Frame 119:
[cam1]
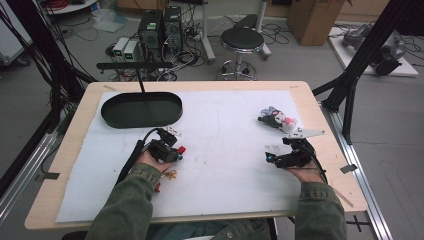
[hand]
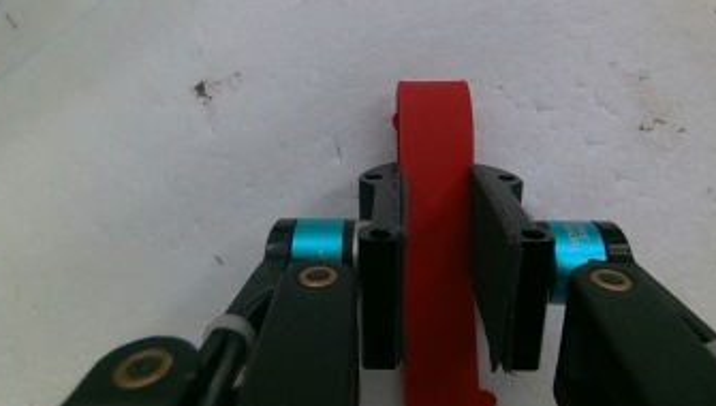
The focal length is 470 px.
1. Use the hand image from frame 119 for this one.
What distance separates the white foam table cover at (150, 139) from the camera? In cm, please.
about 12.1 centimetres
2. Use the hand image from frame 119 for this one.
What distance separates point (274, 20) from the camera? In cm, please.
about 12.5 centimetres
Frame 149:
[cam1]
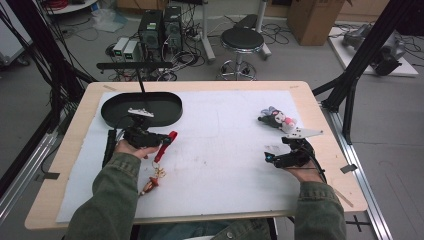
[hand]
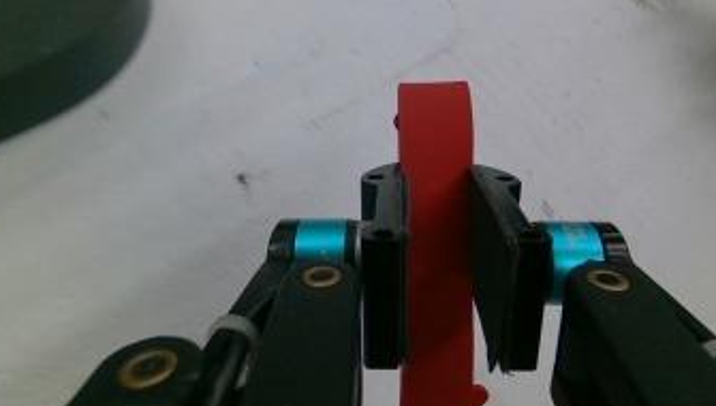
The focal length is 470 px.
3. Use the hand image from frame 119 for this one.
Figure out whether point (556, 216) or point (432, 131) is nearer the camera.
point (432, 131)
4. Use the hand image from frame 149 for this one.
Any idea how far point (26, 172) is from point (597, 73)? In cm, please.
about 29.8 centimetres
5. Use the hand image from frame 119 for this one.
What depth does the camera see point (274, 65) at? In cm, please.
about 12.3 centimetres
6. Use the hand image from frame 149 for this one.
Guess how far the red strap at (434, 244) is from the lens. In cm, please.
about 9.7 centimetres
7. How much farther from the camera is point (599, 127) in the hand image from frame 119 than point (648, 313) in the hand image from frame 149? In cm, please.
5.3 centimetres
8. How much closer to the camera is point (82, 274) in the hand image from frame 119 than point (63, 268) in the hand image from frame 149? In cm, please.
4.3 centimetres
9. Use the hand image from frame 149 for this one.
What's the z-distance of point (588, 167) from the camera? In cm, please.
about 24.6 centimetres
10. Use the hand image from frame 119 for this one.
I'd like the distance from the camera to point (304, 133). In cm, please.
about 11.9 centimetres
